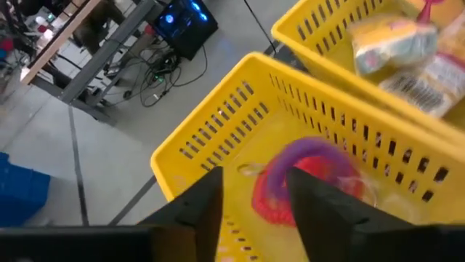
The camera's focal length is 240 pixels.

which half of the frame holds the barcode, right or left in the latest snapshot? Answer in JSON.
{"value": "right"}
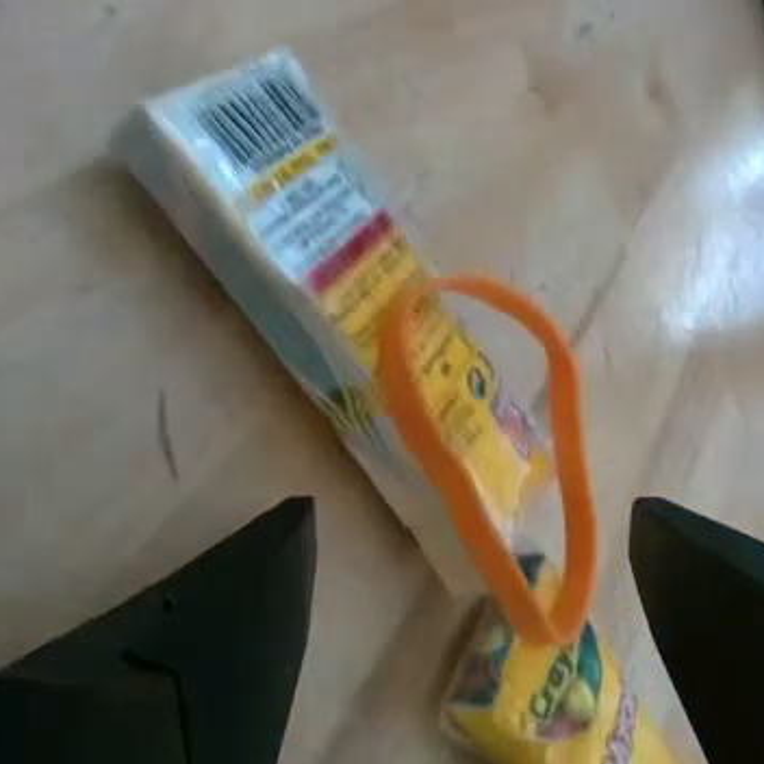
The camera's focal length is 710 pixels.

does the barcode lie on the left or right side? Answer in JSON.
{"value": "left"}
